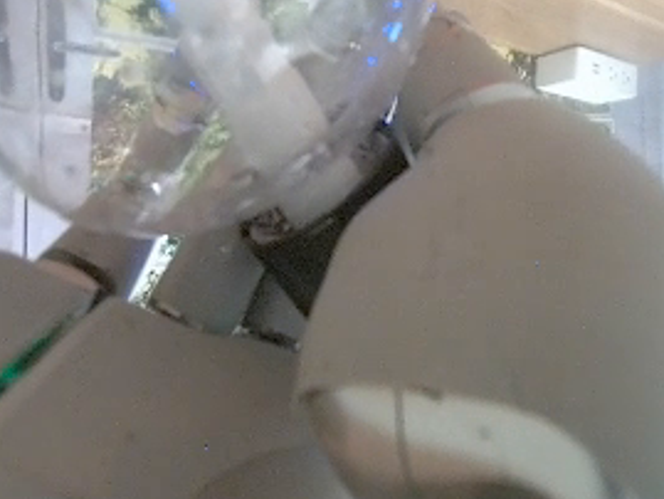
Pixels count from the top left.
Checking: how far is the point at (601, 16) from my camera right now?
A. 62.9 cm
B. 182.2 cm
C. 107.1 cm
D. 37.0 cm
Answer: A
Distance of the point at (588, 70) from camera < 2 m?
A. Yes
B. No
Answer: A
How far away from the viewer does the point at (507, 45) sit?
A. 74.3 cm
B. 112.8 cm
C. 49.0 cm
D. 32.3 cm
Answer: A
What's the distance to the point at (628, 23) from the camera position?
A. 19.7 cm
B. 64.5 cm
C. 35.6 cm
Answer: B
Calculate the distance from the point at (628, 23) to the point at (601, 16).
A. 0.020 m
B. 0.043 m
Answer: B
